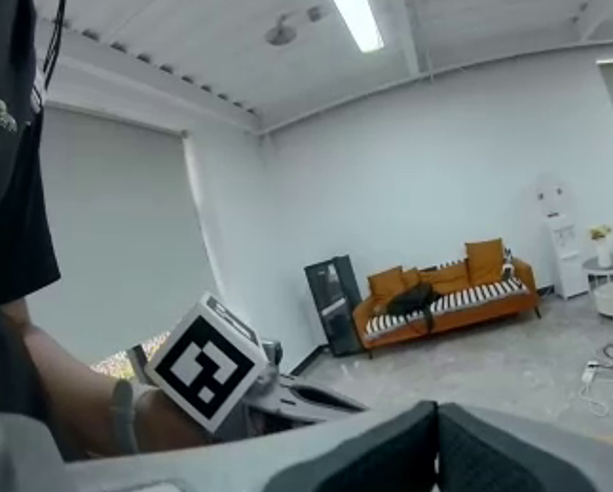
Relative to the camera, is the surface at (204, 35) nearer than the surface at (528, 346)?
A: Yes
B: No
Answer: B
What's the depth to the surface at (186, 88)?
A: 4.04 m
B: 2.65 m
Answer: B
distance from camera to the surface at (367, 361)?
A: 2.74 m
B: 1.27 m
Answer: A
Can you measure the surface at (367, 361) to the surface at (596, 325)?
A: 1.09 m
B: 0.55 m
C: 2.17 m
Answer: C
